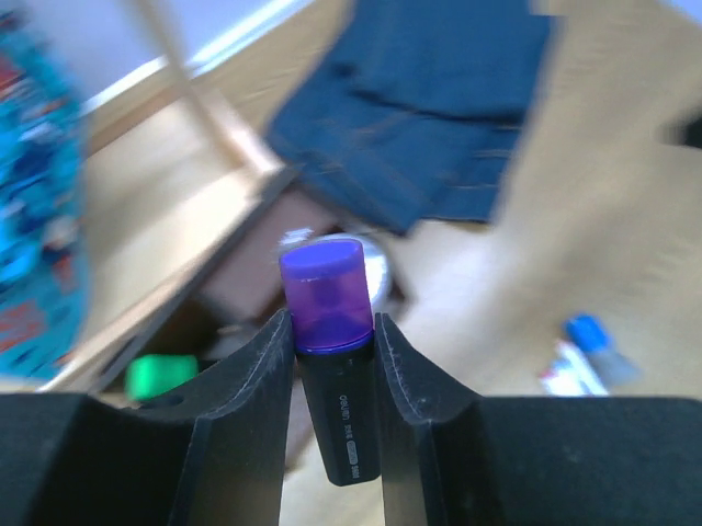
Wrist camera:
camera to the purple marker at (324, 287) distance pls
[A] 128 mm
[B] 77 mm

[A] 128 mm

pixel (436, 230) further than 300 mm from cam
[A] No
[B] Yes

[B] Yes

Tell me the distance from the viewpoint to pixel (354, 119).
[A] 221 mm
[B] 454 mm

[B] 454 mm

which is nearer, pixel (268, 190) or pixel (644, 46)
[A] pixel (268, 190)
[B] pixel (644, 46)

[A] pixel (268, 190)

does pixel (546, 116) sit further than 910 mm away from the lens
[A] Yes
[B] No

[B] No

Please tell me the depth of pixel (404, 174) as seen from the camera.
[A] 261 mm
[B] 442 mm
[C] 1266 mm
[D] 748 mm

[B] 442 mm

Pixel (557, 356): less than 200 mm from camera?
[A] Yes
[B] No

[B] No

